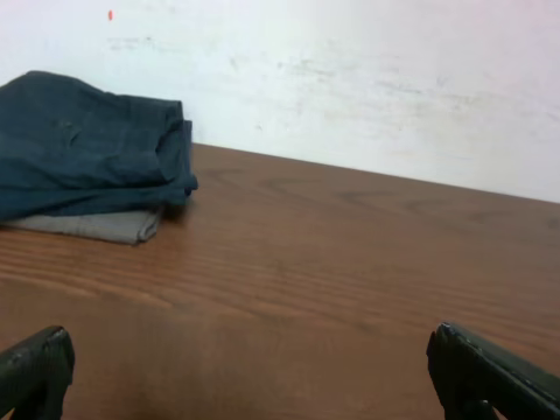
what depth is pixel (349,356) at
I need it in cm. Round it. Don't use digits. Thirty-one centimetres
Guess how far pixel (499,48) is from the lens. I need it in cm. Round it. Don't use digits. Fifty-three centimetres
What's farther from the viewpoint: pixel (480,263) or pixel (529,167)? Pixel (529,167)
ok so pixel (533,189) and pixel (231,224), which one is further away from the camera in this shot Pixel (533,189)
